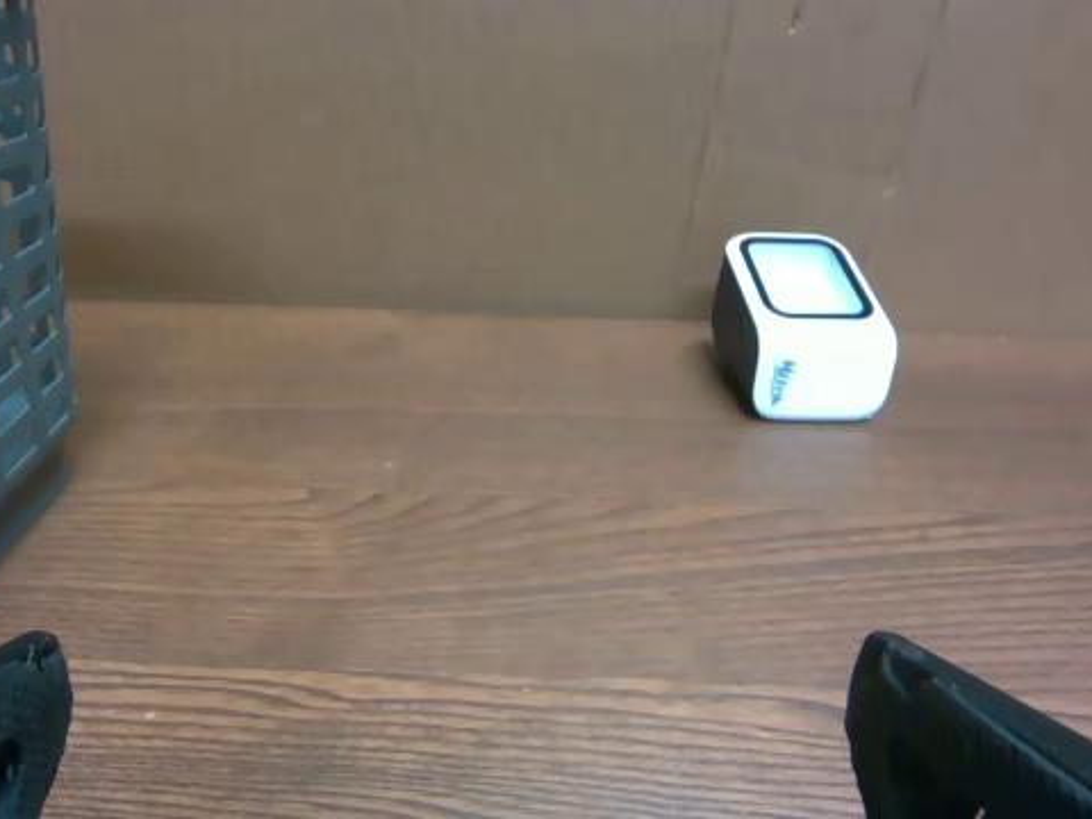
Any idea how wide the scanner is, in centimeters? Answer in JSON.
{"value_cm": 11.3}
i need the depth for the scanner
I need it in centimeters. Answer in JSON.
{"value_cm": 45.8}
